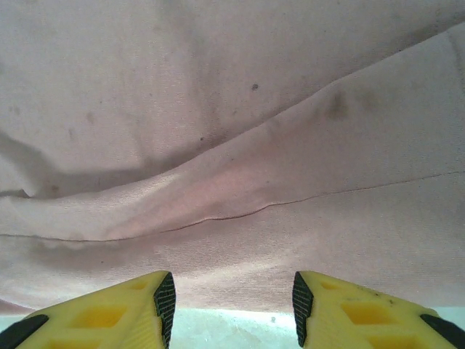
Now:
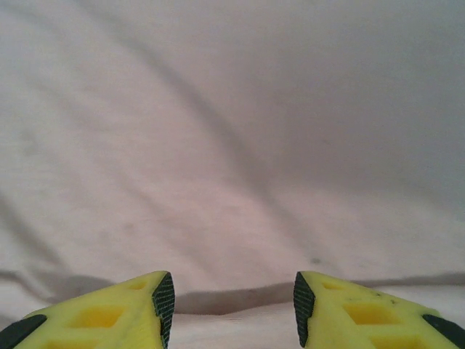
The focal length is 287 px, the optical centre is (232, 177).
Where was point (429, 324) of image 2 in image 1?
on the gripper
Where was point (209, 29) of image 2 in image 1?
[245, 101]
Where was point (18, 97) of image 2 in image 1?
[59, 153]
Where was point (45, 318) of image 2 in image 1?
on the gripper
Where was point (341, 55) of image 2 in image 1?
[387, 140]
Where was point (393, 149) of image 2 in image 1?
[440, 247]
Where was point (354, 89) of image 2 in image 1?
[400, 178]
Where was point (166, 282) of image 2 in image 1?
on the gripper
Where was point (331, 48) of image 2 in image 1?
[377, 131]
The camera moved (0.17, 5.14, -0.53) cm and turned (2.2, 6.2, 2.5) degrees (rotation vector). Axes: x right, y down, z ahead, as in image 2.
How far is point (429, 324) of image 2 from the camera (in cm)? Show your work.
In image 1: it moves with the camera, so can't triangulate
Depth ≈ 6.0 cm
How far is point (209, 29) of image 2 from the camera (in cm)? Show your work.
In image 1: (245, 101)
Lens distortion: small
Without the rotation = (245, 101) rotated by (-2.2, -6.2, -2.5) degrees = (211, 113)
Shift in y = 113 - 29 = 84 px
Pixels from centre = 113 - 177 = -64 px
Depth = (focal length * move down - pixels from centre * move ahead) / shift = (287 * 5.14 - (-64) * (-0.53)) / 84 = (1475.18 - 33.92) / 84 = 1441.26 / 84 = 17.2 cm
